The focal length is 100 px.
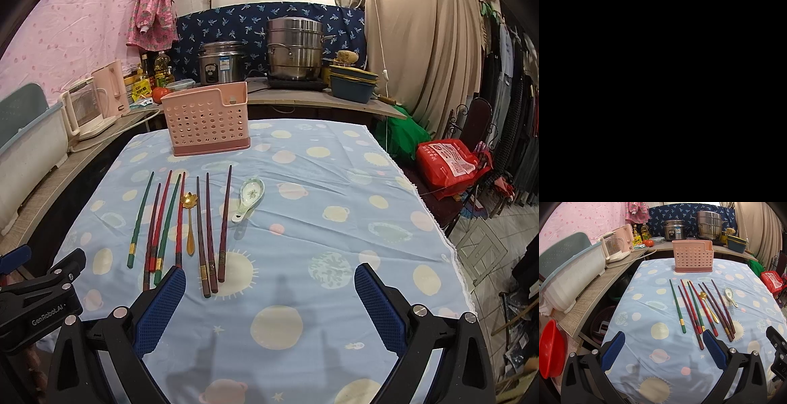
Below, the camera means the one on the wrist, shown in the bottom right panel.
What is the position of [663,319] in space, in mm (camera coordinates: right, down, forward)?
(-1, 46, 255)

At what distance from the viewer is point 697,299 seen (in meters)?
0.291

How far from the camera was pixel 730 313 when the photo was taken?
231 millimetres

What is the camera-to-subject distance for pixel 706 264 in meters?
0.387

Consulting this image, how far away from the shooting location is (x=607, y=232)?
0.616 m

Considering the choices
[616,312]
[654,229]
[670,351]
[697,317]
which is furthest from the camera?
[654,229]

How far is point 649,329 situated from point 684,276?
275 mm

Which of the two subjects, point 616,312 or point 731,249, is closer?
point 616,312

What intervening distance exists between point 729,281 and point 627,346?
1.475 ft

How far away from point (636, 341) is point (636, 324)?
5.4cm

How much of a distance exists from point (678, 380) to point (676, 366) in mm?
33

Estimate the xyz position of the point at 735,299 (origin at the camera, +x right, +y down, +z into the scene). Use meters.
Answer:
(0.249, -0.010, 0.261)

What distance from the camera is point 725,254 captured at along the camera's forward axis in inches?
26.52

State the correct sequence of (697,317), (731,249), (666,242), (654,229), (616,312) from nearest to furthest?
(697,317) → (616,312) → (731,249) → (666,242) → (654,229)

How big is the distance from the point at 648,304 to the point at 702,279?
0.793 ft

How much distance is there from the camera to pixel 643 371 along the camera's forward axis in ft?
0.536

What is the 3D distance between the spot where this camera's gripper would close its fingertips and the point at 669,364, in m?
0.104

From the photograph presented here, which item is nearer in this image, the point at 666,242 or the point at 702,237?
the point at 702,237

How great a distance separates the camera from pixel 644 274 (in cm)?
46.6

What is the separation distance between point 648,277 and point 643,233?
2.753 feet

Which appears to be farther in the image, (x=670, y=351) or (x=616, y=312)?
(x=616, y=312)

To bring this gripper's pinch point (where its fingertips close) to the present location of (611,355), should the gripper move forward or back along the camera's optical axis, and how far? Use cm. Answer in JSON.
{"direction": "back", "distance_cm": 5.8}

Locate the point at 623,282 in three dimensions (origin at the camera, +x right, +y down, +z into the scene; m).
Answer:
(-0.290, -0.150, 0.635)

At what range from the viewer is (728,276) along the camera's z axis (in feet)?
1.184

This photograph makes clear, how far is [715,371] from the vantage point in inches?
5.41

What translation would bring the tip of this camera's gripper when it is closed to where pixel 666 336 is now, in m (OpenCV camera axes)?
(0.008, 0.045, 0.090)

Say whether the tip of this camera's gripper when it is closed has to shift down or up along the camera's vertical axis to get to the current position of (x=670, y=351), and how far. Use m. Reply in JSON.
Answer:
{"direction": "down", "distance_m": 0.072}
